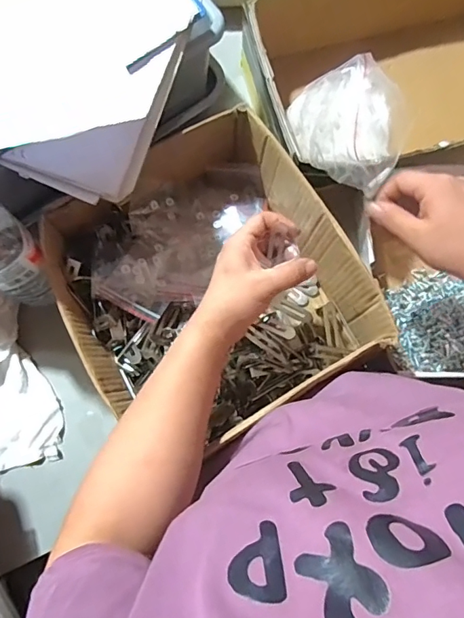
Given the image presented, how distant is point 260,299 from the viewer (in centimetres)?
40.6

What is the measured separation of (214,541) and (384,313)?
277mm

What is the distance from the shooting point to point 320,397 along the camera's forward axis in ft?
1.38

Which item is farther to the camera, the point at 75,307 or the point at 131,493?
the point at 75,307

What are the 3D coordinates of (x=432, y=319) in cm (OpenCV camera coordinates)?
(23.8, 1.2, 55.7)

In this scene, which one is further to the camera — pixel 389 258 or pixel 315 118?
pixel 389 258

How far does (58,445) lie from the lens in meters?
0.55

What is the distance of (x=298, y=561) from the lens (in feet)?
0.77

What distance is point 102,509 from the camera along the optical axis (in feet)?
1.14

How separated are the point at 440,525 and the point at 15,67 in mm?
480

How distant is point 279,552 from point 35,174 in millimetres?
385

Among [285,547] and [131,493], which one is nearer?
[285,547]

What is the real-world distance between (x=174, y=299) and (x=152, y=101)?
19.7 centimetres

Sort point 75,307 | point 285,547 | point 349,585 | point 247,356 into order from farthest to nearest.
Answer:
point 247,356
point 75,307
point 285,547
point 349,585

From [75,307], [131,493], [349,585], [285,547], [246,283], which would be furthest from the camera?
[75,307]

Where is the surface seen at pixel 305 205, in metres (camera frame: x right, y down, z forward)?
(0.078, -0.110, 0.497)

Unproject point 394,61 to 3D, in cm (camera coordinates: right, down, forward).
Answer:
(22.3, -34.1, 64.5)

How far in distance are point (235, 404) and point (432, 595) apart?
1.097ft

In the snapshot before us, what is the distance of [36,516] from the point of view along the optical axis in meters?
0.53

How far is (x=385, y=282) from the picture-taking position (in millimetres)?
578

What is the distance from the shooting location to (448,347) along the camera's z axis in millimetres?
553

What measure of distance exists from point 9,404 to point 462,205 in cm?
51.8

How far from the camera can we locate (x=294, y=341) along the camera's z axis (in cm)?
56.1
